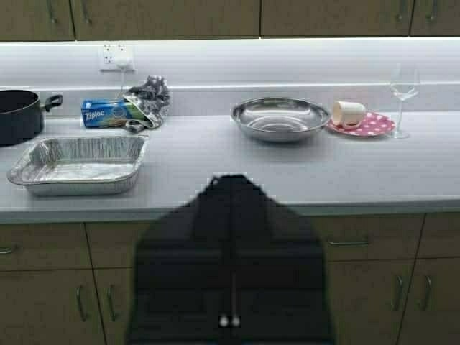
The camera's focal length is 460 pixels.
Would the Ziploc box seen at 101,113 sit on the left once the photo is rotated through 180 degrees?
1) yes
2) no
2
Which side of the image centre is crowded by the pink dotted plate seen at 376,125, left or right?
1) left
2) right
2
